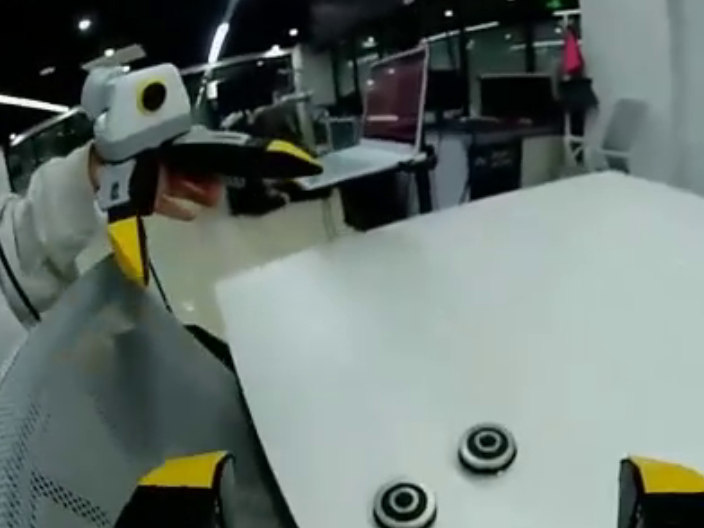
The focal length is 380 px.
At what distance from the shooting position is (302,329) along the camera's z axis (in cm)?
46.0

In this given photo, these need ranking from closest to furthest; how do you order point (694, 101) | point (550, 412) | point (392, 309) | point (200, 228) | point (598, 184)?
point (550, 412) < point (392, 309) < point (598, 184) < point (694, 101) < point (200, 228)

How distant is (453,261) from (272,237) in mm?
2608

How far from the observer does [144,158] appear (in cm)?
26.0

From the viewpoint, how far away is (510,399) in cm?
29.9

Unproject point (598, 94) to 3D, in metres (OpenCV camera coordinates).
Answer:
(1.530, -1.136, 1.888)

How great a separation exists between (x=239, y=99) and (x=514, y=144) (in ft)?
9.45

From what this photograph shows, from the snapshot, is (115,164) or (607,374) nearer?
(115,164)

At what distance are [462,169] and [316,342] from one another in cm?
201.9

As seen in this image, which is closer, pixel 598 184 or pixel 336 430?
pixel 336 430

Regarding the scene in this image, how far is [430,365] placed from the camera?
36.2 cm

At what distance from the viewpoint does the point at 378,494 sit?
0.734 ft

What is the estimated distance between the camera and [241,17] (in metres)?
3.87

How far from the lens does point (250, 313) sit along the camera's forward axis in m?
0.51

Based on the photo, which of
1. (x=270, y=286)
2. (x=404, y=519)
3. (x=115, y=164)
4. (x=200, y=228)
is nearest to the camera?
(x=404, y=519)

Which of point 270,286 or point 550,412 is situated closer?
point 550,412

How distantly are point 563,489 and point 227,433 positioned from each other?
29.0cm

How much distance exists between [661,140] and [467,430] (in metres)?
2.24

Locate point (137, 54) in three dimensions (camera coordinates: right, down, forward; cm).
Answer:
(-285.1, -257.0, 369.9)

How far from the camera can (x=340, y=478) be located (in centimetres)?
26.1

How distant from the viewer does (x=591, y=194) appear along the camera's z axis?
0.79 m

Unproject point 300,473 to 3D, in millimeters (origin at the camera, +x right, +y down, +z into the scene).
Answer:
(-48, 165, 270)

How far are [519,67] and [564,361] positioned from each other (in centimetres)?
375.1
